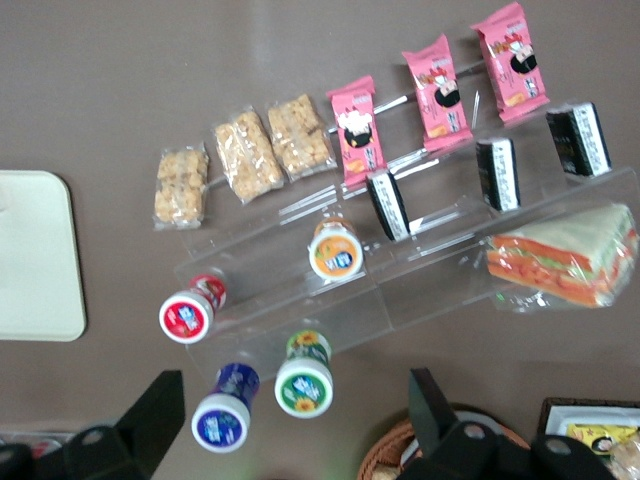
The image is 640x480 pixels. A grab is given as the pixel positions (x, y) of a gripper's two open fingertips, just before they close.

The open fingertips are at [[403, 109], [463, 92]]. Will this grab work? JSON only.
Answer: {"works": true}

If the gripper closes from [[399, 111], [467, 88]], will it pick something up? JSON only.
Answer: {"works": true}

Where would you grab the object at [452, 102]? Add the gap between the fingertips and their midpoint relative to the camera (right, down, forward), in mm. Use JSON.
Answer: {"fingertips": [[409, 124], [459, 83]], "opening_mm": 77, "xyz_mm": [138, -172, 482]}

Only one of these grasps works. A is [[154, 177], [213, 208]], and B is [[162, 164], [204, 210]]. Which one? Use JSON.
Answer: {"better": "A", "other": "finger_hits_object"}

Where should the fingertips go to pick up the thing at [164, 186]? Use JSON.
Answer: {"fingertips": [[154, 187], [213, 187]]}

